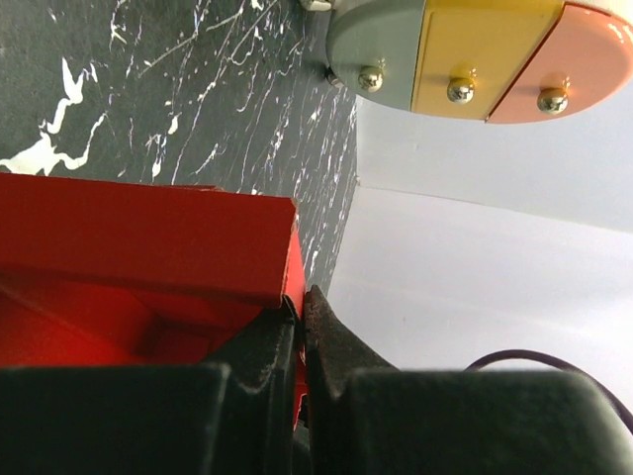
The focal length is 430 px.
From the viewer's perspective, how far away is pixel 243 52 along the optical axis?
24.9 centimetres

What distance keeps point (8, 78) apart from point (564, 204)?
0.934 metres

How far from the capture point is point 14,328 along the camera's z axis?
0.394ft

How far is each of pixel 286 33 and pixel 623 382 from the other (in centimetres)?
84.1

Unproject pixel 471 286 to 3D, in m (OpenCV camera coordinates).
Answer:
(0.311, 0.099, 0.867)

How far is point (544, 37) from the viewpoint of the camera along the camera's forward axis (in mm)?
281

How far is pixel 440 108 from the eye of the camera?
0.441 meters

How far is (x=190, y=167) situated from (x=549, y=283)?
0.841 m

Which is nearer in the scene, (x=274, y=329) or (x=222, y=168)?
(x=274, y=329)

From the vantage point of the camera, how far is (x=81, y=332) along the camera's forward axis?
148 millimetres

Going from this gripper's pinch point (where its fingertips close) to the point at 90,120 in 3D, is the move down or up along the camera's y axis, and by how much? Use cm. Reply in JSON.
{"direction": "up", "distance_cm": 5.8}

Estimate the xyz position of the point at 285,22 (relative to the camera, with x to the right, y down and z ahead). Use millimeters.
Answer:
(-23, -155, 308)

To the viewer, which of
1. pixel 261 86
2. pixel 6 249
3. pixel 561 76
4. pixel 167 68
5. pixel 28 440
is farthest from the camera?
pixel 561 76

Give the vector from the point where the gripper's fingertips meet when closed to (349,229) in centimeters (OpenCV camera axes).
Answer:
(7.8, -3.7, 79.3)

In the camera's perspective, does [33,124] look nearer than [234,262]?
No

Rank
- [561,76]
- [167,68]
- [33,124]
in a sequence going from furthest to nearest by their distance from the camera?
[561,76] → [167,68] → [33,124]

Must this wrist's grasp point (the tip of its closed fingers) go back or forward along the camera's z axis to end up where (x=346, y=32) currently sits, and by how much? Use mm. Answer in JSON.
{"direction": "forward", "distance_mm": 172}

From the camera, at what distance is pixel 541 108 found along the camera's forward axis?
0.366m

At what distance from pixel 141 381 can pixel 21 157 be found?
0.114 m

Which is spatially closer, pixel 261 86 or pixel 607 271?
pixel 261 86

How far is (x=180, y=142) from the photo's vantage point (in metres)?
0.199

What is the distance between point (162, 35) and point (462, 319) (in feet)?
2.599

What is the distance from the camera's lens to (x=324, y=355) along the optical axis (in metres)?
0.084

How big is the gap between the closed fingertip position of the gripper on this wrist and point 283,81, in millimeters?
230

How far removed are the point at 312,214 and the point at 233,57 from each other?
312mm

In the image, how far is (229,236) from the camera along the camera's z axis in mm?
100

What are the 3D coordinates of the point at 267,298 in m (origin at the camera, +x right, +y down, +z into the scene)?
(-0.011, 0.014, 0.095)
